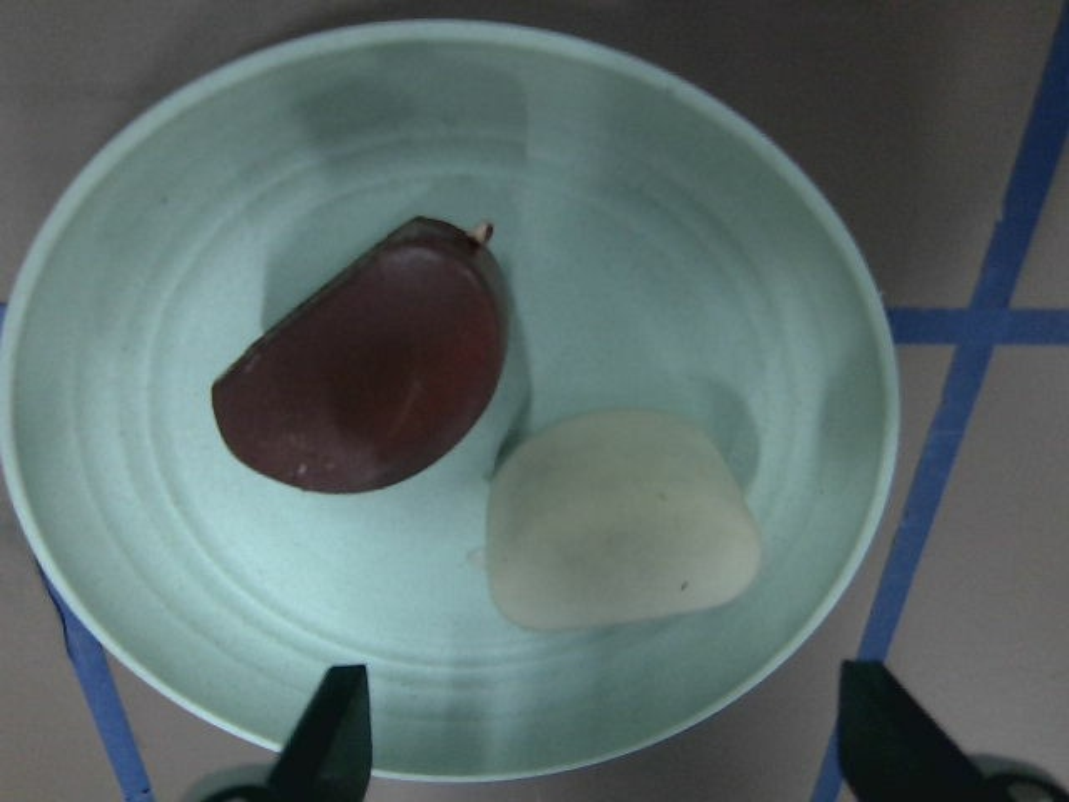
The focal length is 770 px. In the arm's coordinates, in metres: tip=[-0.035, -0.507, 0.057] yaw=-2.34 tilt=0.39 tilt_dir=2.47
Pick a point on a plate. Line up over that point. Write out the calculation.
Plate: pixel (668, 216)
Spot straight below the gripper: (590, 623)
Offset right in the picture ≈ 0.019 m
Offset up in the picture ≈ 0.082 m
Picture right, in the arm's axes = (cos(yaw), sin(yaw)) = (cos(-2.34), sin(-2.34)) = (-0.696, -0.718)
Picture up, in the arm's axes = (-sin(yaw), cos(yaw)) = (0.718, -0.696)
Move = offset right * picture right + offset up * picture up = 0.019 * (-0.696, -0.718) + 0.082 * (0.718, -0.696) = (0.046, -0.071) m
Target = tip + move = (-0.035, -0.507) + (0.046, -0.071) = (0.011, -0.578) m
Distance to move = sqrt(0.046^2 + (-0.071)^2) = 0.085 m
Lined up before moving (within 0.02 m)? 0.085 >= 0.02, so no
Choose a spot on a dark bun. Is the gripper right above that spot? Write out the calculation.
Dark bun: pixel (368, 386)
Spot straight below the gripper: (590, 623)
Offset right in the picture ≈ -0.043 m
Offset up in the picture ≈ 0.062 m
Picture right, in the arm's axes = (cos(yaw), sin(yaw)) = (cos(-2.34), sin(-2.34)) = (-0.696, -0.718)
Picture up, in the arm's axes = (-sin(yaw), cos(yaw)) = (0.718, -0.696)
Move = offset right * picture right + offset up * picture up = -0.043 * (-0.696, -0.718) + 0.062 * (0.718, -0.696) = (0.074, -0.012) m
Target = tip + move = (-0.035, -0.507) + (0.074, -0.012) = (0.039, -0.519) m
Distance to move = sqrt(0.074^2 + (-0.012)^2) = 0.075 m
Lined up (within 0.02 m)? 0.075 >= 0.02, so no
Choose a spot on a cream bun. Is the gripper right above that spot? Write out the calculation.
Cream bun: pixel (618, 522)
Spot straight below the gripper: (590, 623)
Offset right in the picture ≈ 0.006 m
Offset up in the picture ≈ 0.027 m
Picture right, in the arm's axes = (cos(yaw), sin(yaw)) = (cos(-2.34), sin(-2.34)) = (-0.696, -0.718)
Picture up, in the arm's axes = (-sin(yaw), cos(yaw)) = (0.718, -0.696)
Move = offset right * picture right + offset up * picture up = 0.006 * (-0.696, -0.718) + 0.027 * (0.718, -0.696) = (0.015, -0.023) m
Target = tip + move = (-0.035, -0.507) + (0.015, -0.023) = (-0.020, -0.530) m
Distance to move = sqrt(0.015^2 + (-0.023)^2) = 0.027 m
Lined up (within 0.02 m)? 0.027 >= 0.02, so no
